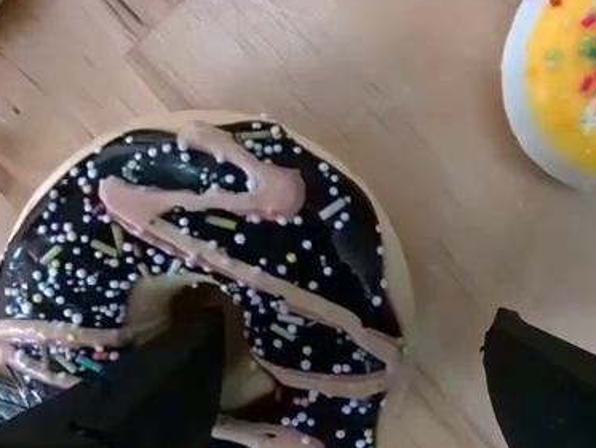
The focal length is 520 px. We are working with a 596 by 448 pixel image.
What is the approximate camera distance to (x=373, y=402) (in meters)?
0.091

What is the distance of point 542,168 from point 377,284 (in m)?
0.043

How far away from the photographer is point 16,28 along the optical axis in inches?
4.66

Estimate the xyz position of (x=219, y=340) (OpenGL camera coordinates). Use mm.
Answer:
(-15, -22, -97)

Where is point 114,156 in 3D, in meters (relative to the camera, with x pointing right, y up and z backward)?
(-0.031, 0.011, -0.089)

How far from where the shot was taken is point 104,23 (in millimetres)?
117

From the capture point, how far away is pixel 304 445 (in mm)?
91

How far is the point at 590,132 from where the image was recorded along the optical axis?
0.092m

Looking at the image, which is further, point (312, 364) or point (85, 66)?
point (85, 66)

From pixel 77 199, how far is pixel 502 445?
0.109m

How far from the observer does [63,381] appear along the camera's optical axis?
96mm

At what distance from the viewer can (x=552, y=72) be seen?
0.092 meters

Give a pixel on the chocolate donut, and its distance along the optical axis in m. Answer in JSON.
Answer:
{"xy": [206, 290], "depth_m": 0.098}

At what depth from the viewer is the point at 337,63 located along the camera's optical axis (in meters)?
0.113

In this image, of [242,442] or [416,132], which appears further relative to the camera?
[416,132]

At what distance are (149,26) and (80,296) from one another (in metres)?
0.061

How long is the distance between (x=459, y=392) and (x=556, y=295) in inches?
1.26
